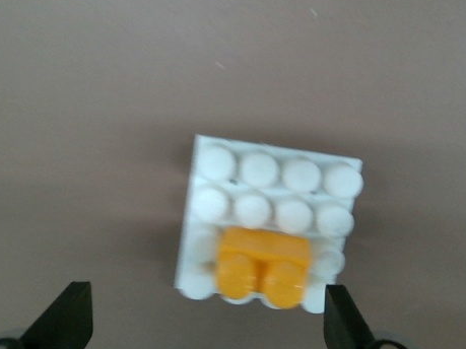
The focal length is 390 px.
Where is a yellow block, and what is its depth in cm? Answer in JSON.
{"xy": [259, 261], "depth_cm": 27.6}
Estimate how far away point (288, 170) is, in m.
0.284
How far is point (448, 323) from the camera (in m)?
0.343
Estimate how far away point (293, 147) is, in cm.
30.4
